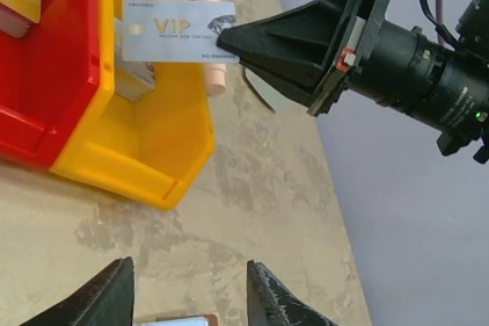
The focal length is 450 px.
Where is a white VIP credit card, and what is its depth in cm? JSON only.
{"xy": [163, 29], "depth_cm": 33.1}
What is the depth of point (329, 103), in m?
0.34
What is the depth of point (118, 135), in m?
0.39
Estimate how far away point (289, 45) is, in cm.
32.9
